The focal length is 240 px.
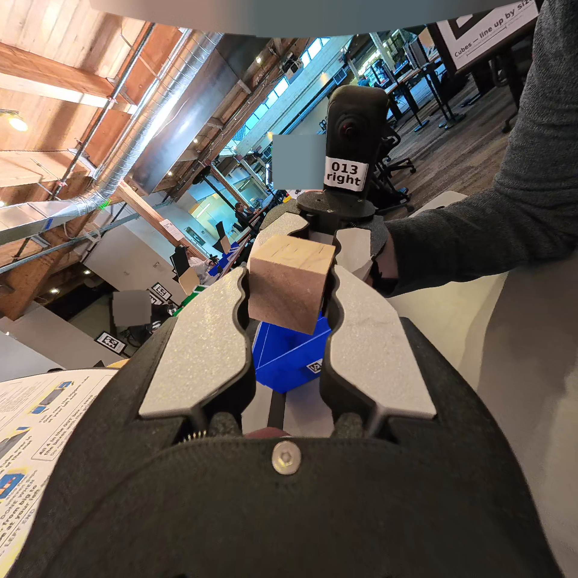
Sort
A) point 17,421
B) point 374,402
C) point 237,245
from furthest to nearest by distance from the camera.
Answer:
point 237,245 → point 17,421 → point 374,402

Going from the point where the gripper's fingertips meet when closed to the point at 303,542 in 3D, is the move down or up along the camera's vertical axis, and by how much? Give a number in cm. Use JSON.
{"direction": "down", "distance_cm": 5.1}

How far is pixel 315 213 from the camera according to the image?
0.695 ft

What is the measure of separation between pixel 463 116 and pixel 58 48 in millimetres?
4712

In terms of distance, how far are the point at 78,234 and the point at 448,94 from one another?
7090mm

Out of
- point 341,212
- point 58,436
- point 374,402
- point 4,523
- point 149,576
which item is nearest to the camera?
point 149,576

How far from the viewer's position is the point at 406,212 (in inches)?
90.82

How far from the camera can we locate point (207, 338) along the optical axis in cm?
8.2

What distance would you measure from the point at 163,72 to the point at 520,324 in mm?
4324

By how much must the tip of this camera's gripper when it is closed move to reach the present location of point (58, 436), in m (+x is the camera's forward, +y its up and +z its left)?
(0.174, -0.204, 0.301)

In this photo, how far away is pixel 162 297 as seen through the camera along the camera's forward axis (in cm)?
376.0

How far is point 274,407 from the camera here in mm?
543

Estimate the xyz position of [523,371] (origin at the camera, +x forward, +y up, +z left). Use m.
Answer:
(0.281, -0.096, -0.273)

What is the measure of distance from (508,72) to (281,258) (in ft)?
3.421

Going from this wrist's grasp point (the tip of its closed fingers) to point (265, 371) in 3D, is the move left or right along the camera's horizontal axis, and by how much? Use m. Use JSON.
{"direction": "left", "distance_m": 0.048}

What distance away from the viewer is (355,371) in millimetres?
71

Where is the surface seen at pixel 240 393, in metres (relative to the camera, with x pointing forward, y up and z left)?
(0.071, -0.031, 0.014)

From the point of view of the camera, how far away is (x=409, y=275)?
28.9cm

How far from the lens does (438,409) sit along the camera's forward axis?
0.061 m

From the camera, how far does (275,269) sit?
11.8cm

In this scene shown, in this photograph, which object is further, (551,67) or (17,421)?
(17,421)

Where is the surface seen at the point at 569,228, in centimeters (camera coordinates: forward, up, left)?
(30.5, 7.6, -35.3)

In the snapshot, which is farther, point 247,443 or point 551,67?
point 551,67

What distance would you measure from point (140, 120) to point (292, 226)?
429.1 cm

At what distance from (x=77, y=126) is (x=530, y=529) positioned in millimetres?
5175

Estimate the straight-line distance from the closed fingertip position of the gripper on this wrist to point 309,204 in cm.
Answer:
10.1

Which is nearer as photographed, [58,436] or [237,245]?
[58,436]
